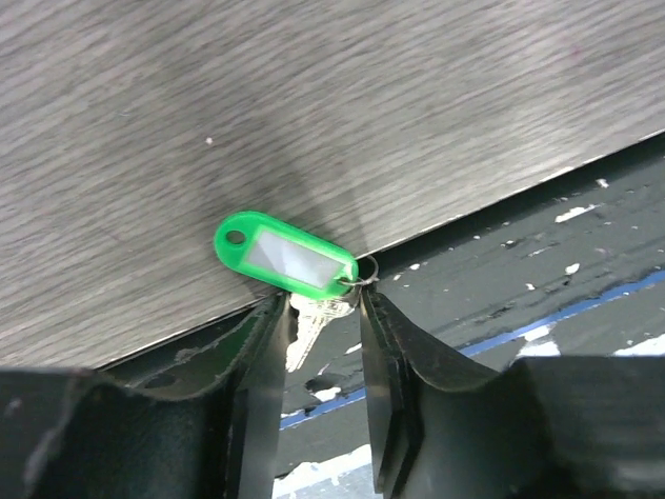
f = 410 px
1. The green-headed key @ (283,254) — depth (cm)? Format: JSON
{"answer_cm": 11.8}
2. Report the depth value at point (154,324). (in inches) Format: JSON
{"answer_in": 5.2}
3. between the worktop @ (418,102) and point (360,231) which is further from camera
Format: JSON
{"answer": "point (360,231)"}
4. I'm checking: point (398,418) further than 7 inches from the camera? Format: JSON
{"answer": false}
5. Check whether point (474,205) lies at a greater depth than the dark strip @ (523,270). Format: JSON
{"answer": false}
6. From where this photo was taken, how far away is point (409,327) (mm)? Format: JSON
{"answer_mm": 104}
